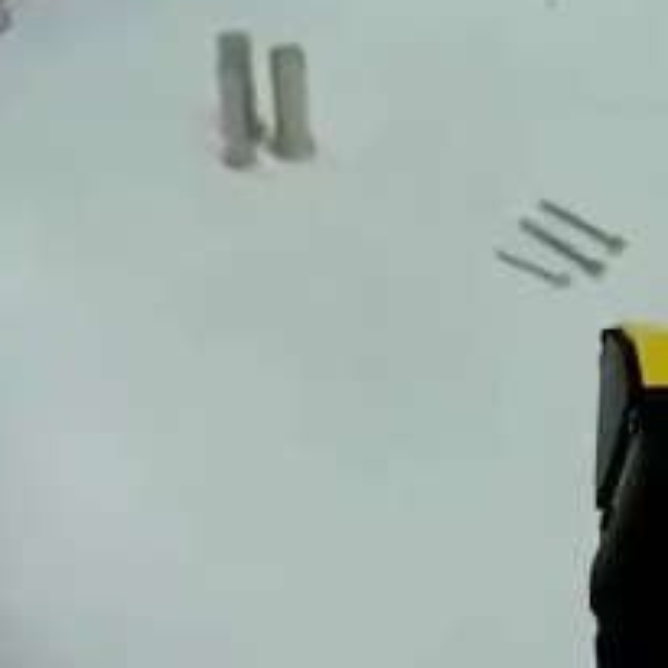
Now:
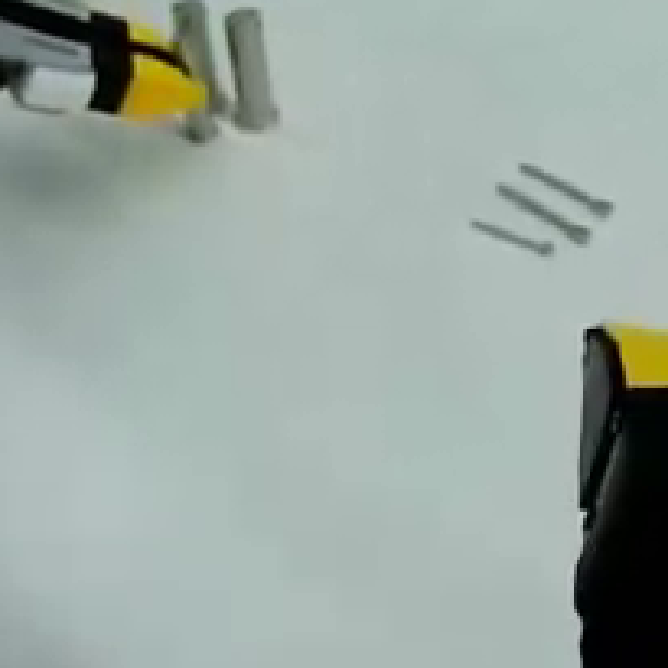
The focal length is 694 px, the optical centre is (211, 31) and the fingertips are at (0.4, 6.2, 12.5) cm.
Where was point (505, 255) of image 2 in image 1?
[524, 284]
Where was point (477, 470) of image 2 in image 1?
[498, 480]
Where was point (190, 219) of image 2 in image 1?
[223, 241]
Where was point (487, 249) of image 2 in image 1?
[508, 278]
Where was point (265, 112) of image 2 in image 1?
[302, 142]
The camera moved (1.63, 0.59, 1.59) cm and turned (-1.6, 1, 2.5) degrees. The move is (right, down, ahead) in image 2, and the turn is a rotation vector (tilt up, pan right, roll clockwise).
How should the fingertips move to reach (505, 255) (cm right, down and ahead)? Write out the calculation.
Same point in image 1: (524, 284)
Lens distortion: too large to triangulate
Depth by eye ≈ 25.9 cm
Right of the camera ≈ 12.2 cm
Down from the camera ≈ 9.3 cm
From the fingertips = (right, down, depth) − fingertips = (12.2, 9.3, 25.9) − (0.4, 6.2, 12.5) = (11.8, 3.1, 13.4) cm
Between the fingers? no
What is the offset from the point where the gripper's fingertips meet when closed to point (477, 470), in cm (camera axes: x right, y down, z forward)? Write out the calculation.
Same point in image 1: (498, 480)
Lens distortion: too large to triangulate
Depth by eye ≈ 17.6 cm
Right of the camera ≈ 8.4 cm
Down from the camera ≈ 13.9 cm
From the fingertips = (right, down, depth) − fingertips = (8.4, 13.9, 17.6) − (0.4, 6.2, 12.5) = (8.0, 7.7, 5.1) cm
Between the fingers? no
